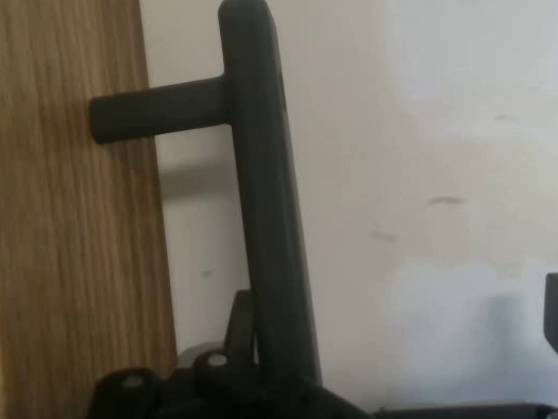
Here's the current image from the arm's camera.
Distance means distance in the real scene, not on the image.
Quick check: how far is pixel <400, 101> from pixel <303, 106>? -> 3.7 centimetres
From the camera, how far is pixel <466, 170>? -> 23.3 centimetres
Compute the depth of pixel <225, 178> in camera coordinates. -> 24.9 centimetres
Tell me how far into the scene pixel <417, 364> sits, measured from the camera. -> 22.9 centimetres
